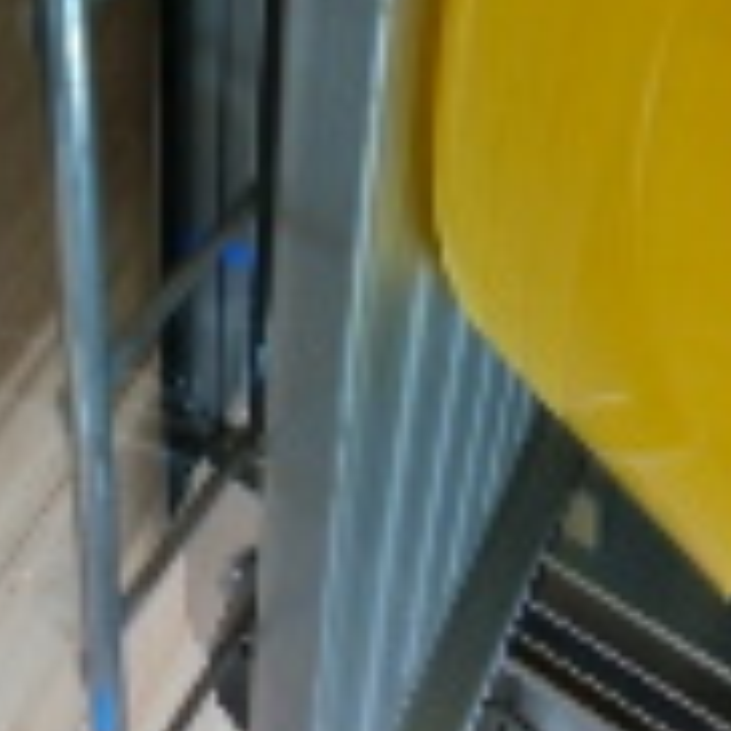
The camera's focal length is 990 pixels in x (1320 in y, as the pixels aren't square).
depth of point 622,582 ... 277 mm.
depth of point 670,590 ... 276 mm.
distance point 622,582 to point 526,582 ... 36 mm.
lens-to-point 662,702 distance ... 265 mm.
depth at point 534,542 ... 263 mm.
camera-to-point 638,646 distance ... 270 mm.
